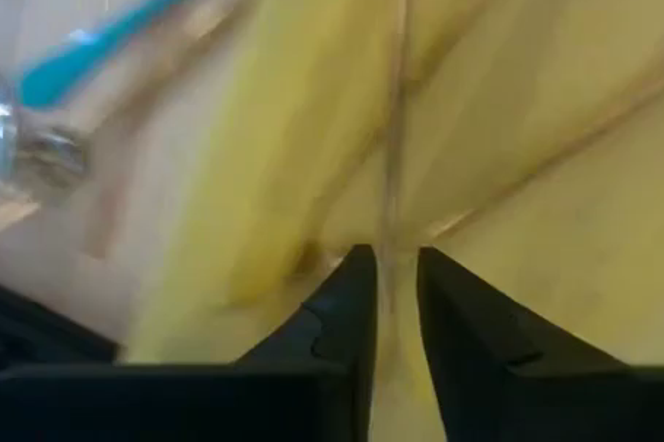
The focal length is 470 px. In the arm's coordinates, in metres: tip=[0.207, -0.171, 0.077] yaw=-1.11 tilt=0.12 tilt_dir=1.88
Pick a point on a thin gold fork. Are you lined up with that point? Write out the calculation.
Thin gold fork: at (399, 136)
Spot straight below the gripper: (406, 156)
Gap right in the picture ~ -0.004 m
Gap up in the picture ~ 0.008 m
Picture right, in the arm's axes = (cos(yaw), sin(yaw)) = (cos(-1.11), sin(-1.11)) = (0.445, -0.896)
Picture up, in the arm's axes = (-sin(yaw), cos(yaw)) = (0.896, 0.445)
Move = gap right * picture right + gap up * picture up = -0.004 * (0.445, -0.896) + 0.008 * (0.896, 0.445) = (0.005, 0.007) m
New position = tip + move = (0.207, -0.171) + (0.005, 0.007) = (0.212, -0.164) m
Distance to move = sqrt(0.005**2 + 0.007**2) = 0.009 m
Lined up (within 0.02 m)? 0.009 < 0.02, so yes
